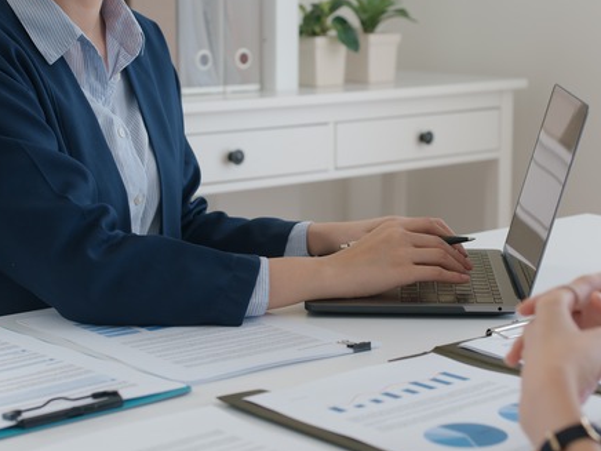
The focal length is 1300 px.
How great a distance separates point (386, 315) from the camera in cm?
138

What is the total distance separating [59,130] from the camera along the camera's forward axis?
148 cm

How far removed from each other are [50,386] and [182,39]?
174 cm

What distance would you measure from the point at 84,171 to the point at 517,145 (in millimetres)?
2220

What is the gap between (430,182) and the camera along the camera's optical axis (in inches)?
145

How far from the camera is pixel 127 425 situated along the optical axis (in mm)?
1017

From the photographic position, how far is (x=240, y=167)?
274 centimetres

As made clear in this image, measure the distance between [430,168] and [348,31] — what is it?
2.26 ft

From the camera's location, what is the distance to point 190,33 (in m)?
2.77

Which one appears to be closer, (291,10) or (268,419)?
(268,419)

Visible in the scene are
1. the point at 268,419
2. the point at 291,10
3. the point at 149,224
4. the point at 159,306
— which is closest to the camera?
the point at 268,419

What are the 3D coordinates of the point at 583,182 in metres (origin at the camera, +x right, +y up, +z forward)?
(0.73, 0.11, 3.30)

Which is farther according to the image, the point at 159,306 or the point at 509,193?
the point at 509,193

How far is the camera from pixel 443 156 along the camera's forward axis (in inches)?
122

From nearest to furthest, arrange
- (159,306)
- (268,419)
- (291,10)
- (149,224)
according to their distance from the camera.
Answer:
(268,419)
(159,306)
(149,224)
(291,10)

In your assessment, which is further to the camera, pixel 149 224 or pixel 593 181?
pixel 593 181

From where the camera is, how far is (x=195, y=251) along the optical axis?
137 cm

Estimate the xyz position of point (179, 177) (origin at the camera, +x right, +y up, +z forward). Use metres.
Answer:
(-0.16, 0.06, 1.70)

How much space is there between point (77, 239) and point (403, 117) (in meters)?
1.77

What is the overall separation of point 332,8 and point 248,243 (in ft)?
5.09

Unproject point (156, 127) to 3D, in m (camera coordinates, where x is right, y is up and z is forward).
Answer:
(-0.18, 0.12, 1.65)

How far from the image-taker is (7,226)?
1357mm

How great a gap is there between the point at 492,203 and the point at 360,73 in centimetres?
47
